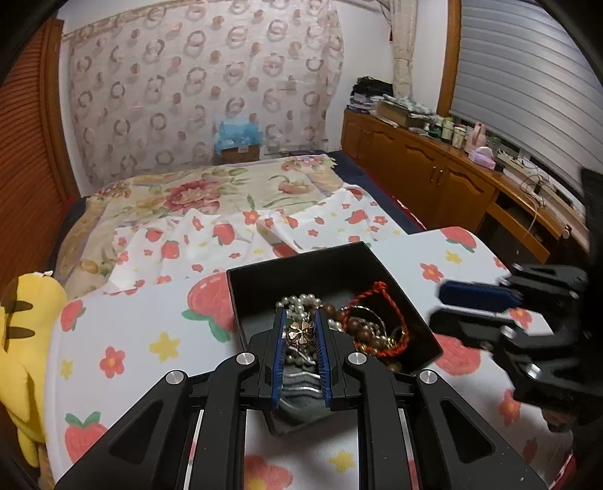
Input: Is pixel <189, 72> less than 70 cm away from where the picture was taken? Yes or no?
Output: no
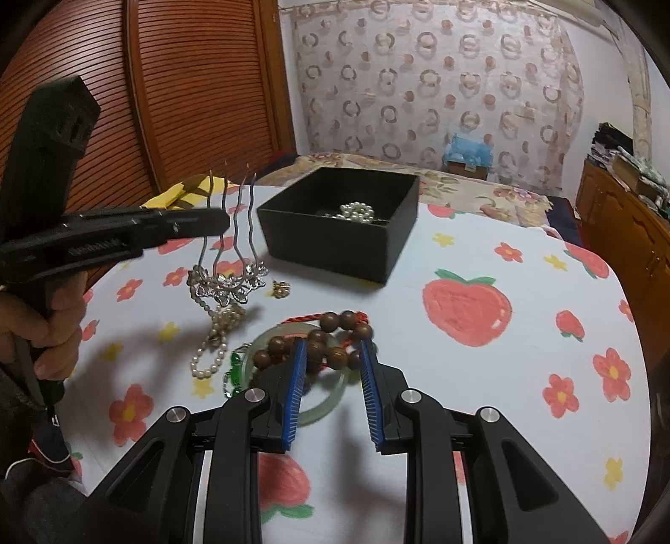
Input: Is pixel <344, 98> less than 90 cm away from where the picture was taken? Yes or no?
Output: no
